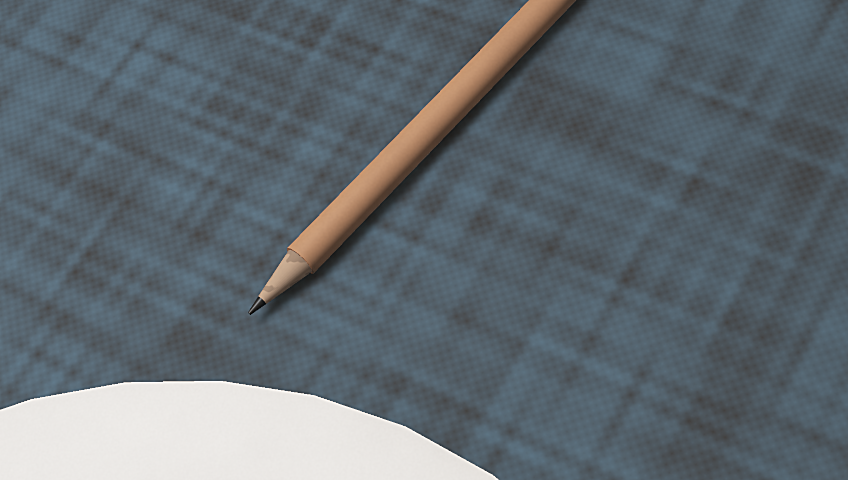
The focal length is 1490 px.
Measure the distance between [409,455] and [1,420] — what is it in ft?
0.31

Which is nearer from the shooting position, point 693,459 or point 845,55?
point 693,459

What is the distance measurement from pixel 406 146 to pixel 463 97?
1.9cm

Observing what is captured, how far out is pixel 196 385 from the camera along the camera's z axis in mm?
328

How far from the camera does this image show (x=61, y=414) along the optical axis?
33.0 centimetres

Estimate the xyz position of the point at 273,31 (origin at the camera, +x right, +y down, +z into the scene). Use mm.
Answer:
(-40, -55, 395)

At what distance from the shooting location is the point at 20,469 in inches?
12.84

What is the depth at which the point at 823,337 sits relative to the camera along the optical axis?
0.32 metres

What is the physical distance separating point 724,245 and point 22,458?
0.538ft

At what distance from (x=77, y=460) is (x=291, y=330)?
0.186 ft

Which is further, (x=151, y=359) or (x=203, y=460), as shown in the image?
(x=151, y=359)

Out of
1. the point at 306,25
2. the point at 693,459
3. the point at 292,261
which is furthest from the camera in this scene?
the point at 306,25

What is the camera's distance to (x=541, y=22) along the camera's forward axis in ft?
1.22

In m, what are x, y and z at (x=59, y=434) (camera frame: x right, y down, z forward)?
(-0.080, 0.043, 0.328)

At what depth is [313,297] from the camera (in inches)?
13.81

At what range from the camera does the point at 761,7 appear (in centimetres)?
37.2

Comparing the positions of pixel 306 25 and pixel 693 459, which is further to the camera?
pixel 306 25

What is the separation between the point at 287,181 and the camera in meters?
0.37

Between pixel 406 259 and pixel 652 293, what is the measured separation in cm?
5.8

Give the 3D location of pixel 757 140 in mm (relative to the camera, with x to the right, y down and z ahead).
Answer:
(79, -24, 352)

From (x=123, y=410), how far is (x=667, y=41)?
0.16m

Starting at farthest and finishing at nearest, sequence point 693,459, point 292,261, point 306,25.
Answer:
point 306,25 → point 292,261 → point 693,459

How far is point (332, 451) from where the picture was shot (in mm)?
315
